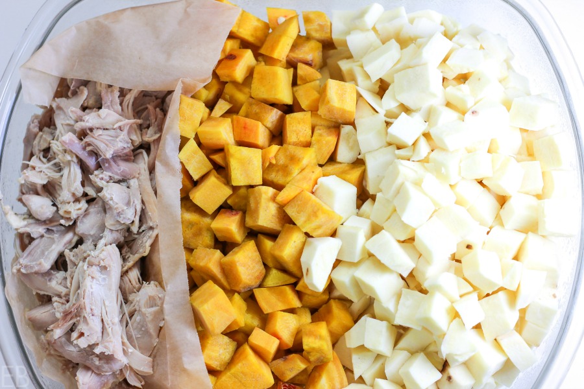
Q: From the image, estimate how long the diced white root vegetable at pixel (x=318, y=260) really is. Give it in inches. Reply in plain English.
A: 0.9 in.
Q: How wide does the orange sweet potato cube at pixel (x=313, y=215) measure in inches? Reply in plain English.
A: It's about 0.6 in across.
Q: distance from the diced white root vegetable at pixel (x=318, y=260) to the orange sweet potato cube at pixel (x=313, y=215) in inches? Reply in plain English.
A: approx 0.8 in
Q: The diced white root vegetable at pixel (x=318, y=260) is how far from the camera in inches? Reply in plain English.
A: 11.5 in.
Q: The diced white root vegetable at pixel (x=318, y=260): how wide in inches? Reply in plain English.
A: Approximately 0.6 in.
